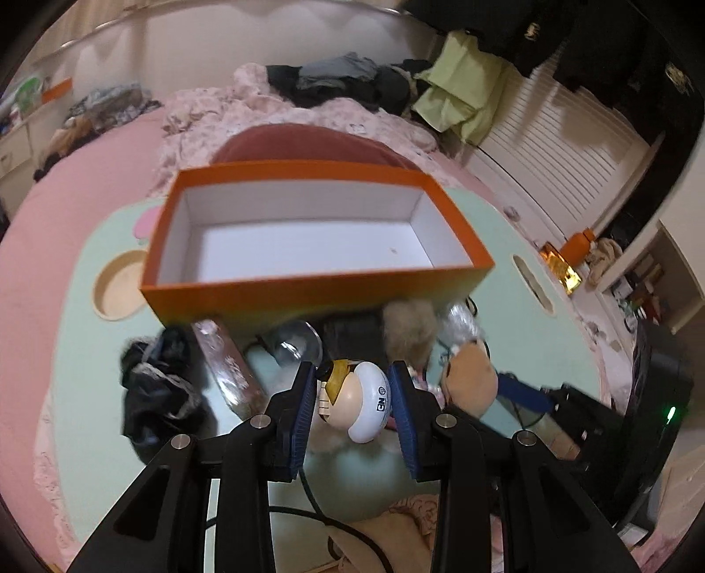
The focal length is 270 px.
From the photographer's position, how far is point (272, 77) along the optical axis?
67.0cm

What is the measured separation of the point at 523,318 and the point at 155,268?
35.6cm

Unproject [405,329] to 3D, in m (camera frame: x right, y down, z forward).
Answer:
(0.033, 0.017, 0.167)

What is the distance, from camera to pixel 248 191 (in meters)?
0.23

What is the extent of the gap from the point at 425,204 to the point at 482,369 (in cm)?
18.8

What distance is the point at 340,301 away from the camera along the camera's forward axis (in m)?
0.17

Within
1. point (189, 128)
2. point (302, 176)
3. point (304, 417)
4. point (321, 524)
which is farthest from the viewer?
point (189, 128)

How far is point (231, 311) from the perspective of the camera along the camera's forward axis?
157 mm

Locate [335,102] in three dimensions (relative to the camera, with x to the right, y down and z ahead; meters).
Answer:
(-0.053, -0.656, 0.716)

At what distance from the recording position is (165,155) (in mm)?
470

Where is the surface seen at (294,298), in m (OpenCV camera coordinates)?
(-0.034, -0.003, 0.160)

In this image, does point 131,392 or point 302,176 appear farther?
point 302,176

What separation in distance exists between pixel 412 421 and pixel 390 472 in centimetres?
10.3

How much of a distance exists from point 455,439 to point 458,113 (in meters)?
1.10

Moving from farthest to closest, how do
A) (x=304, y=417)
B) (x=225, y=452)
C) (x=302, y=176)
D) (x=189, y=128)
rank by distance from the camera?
(x=189, y=128), (x=302, y=176), (x=304, y=417), (x=225, y=452)

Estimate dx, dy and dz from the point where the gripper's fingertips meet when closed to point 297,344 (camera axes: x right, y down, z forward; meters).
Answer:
(-0.035, -0.008, 0.043)

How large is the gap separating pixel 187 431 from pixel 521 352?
0.975ft

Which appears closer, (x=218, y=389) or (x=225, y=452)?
(x=225, y=452)

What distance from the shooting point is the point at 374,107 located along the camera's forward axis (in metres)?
0.86

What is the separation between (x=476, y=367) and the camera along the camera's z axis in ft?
0.50

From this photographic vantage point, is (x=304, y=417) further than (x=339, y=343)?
No

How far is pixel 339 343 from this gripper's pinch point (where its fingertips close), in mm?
39

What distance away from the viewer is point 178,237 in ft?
0.65

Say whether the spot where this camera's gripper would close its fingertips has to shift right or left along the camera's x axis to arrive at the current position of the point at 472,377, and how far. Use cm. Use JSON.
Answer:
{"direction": "right", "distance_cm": 7.4}

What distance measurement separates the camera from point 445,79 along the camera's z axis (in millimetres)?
692

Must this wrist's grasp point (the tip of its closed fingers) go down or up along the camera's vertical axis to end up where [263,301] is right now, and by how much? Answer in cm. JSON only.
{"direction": "up", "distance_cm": 3.6}

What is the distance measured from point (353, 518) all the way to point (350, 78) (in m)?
1.15
